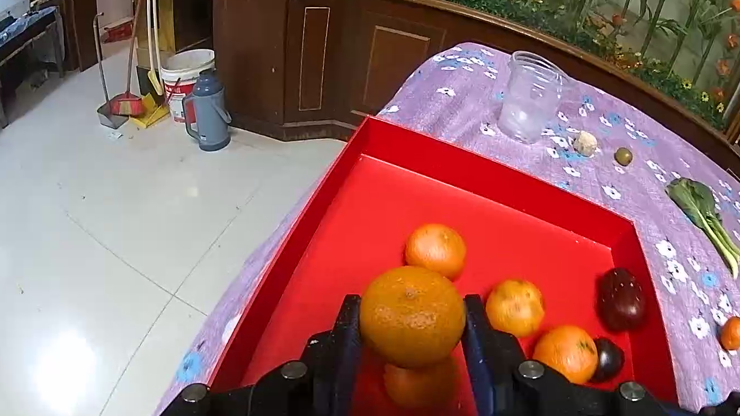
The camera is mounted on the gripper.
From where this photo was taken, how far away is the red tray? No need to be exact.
24cm
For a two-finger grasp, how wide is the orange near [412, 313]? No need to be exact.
3cm
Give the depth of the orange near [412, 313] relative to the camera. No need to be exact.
10cm
